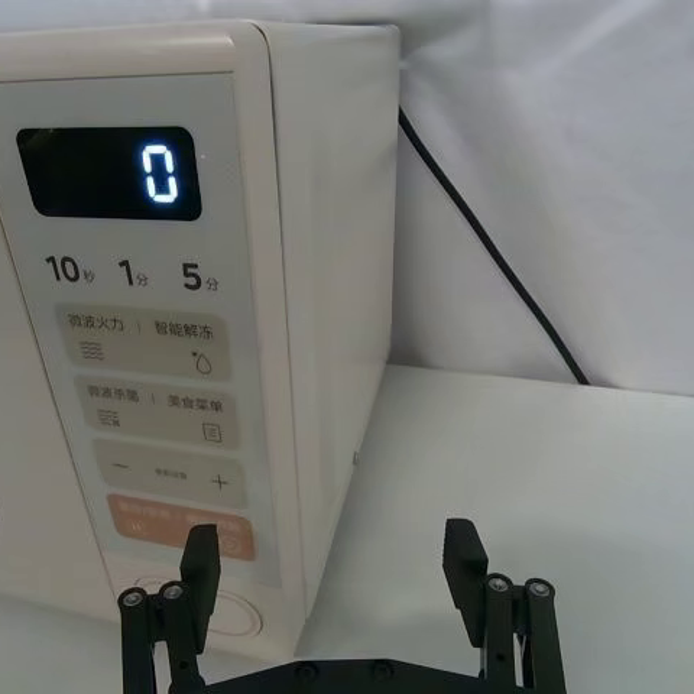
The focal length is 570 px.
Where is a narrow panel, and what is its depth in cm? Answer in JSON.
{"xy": [140, 305], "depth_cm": 17.2}
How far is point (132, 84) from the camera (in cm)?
14.0
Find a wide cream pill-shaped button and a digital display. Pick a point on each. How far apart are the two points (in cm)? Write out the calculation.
Wide cream pill-shaped button: at (230, 615), depth ≈ 23.6 cm
Digital display: at (110, 175), depth ≈ 15.4 cm
Offset in the image plane ≈ 15.8 cm
Depth offset = 23.6 - 15.4 = 8.2 cm
Distance = √(offset in the image plane² + depth offset²) = √(15.8² + 8.2²) = 17.8 cm
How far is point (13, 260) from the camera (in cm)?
17.7
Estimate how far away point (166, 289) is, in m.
0.167
